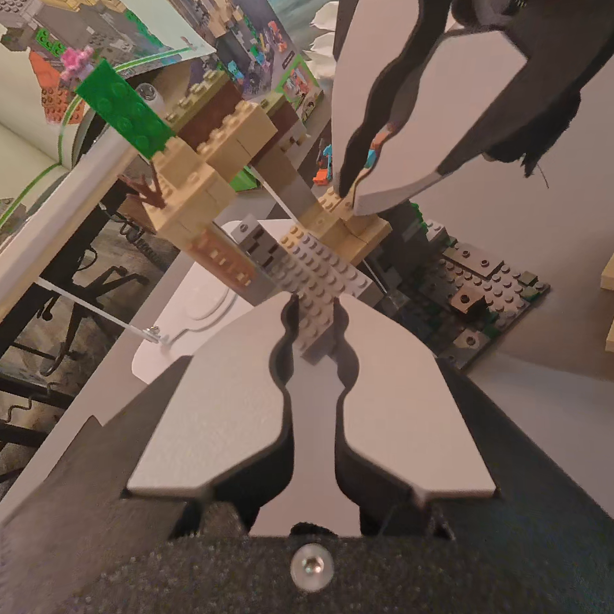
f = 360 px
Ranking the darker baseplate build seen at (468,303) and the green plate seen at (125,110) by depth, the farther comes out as the darker baseplate build.
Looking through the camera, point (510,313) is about 21.1 centimeters away.
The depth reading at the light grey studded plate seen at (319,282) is 18.0 centimeters.
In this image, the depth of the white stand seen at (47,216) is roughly 26.2 centimeters.
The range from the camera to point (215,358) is 9.3 centimeters.
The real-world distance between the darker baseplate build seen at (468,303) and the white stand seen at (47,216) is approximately 29.3 centimeters.
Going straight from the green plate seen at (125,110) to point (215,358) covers 11.1 centimeters.
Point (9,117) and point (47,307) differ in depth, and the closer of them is point (9,117).
